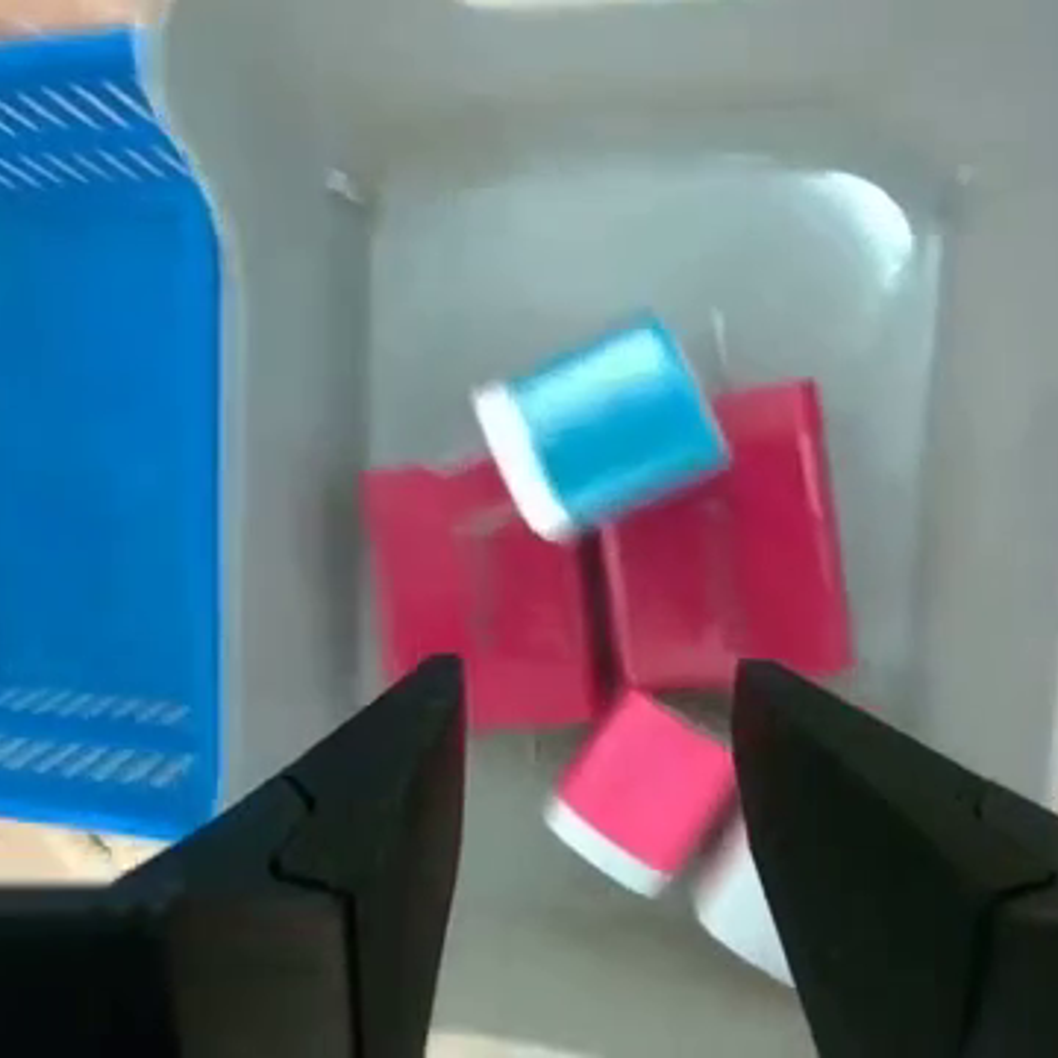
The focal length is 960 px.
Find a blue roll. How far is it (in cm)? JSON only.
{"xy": [595, 421], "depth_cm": 15.6}
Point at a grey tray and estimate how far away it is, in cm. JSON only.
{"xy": [1041, 442], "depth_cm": 13.3}
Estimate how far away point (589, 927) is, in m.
0.214
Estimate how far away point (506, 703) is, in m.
0.193
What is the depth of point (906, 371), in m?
0.195
